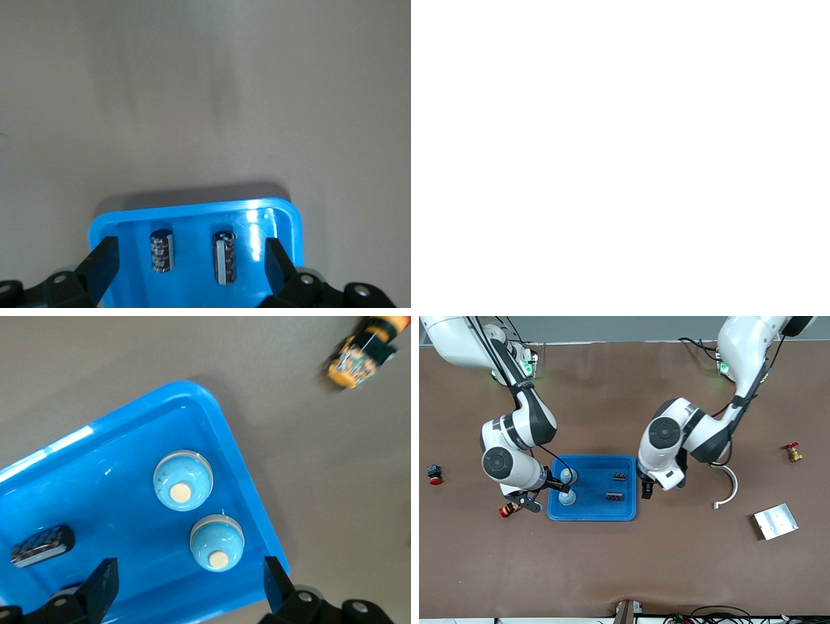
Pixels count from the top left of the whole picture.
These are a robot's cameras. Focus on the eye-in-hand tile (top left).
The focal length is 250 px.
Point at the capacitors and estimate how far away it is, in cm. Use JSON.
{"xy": [161, 250], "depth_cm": 30.8}
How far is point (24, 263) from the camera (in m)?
0.35
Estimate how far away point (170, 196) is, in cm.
32.7
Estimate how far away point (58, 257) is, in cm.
35.0
